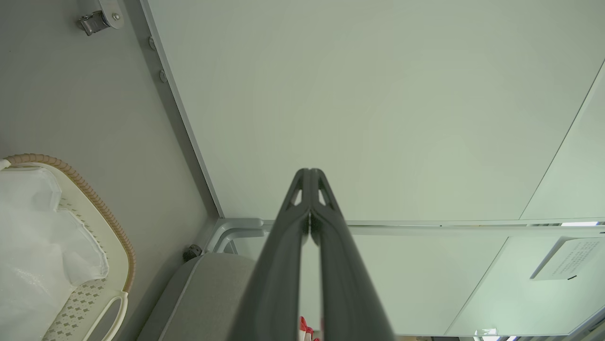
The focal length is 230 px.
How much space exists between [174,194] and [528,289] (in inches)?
58.99

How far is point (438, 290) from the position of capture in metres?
1.024

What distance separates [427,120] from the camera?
0.623 m

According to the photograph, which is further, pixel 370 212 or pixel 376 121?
pixel 370 212

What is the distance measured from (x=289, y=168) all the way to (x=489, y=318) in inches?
51.33

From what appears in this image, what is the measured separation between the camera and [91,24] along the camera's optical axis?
1.526 ft

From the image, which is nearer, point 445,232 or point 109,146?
point 109,146

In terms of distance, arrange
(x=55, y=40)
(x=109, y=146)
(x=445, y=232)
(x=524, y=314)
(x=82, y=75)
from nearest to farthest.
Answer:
(x=55, y=40)
(x=82, y=75)
(x=109, y=146)
(x=445, y=232)
(x=524, y=314)

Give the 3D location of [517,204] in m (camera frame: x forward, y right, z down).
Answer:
(0.742, 0.715, 0.141)

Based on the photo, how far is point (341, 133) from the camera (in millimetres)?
691

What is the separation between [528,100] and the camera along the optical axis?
1.811 feet

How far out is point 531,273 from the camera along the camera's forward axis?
89.2cm

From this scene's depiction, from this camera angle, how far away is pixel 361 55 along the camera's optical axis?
56.7cm

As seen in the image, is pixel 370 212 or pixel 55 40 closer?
pixel 55 40

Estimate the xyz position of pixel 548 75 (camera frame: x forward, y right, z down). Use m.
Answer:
(0.514, 0.582, -0.207)

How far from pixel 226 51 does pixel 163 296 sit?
719 millimetres

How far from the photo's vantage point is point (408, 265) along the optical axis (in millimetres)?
949

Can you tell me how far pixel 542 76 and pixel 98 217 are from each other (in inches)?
38.09

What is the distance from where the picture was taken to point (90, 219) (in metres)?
0.369

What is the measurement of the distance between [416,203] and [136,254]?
33.92 inches

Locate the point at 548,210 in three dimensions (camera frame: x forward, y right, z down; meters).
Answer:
(0.728, 0.820, 0.158)

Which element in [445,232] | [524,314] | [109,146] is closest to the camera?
[109,146]

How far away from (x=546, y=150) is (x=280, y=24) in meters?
0.805
